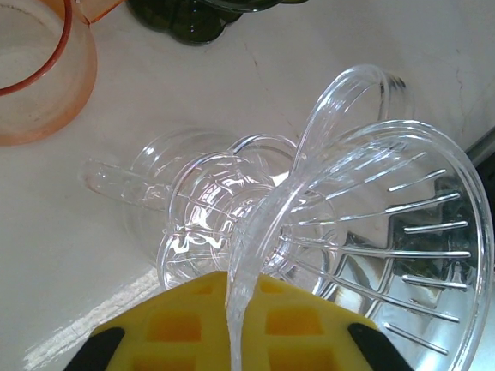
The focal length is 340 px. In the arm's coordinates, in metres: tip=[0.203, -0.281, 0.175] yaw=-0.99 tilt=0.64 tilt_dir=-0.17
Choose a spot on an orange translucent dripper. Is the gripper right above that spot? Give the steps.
Orange translucent dripper: pixel (8, 54)
Spot straight below the gripper: (133, 217)
Gap right in the image ≈ -0.074 m
Gap up in the image ≈ 0.105 m
Image right, in the arm's axes = (cos(yaw), sin(yaw)) = (cos(-0.99), sin(-0.99)) = (0.549, -0.836)
Image up, in the arm's axes = (-sin(yaw), cos(yaw)) = (0.836, 0.549)
Move = gap right × image right + gap up × image up = -0.074 × (0.549, -0.836) + 0.105 × (0.836, 0.549) = (0.047, 0.120) m
Goal = tip + move = (0.203, -0.281) + (0.047, 0.120) = (0.250, -0.161) m
Distance to move = √(0.047² + 0.120²) = 0.129 m
Lined up (within 0.02 m)? 0.129 ≥ 0.02, so no
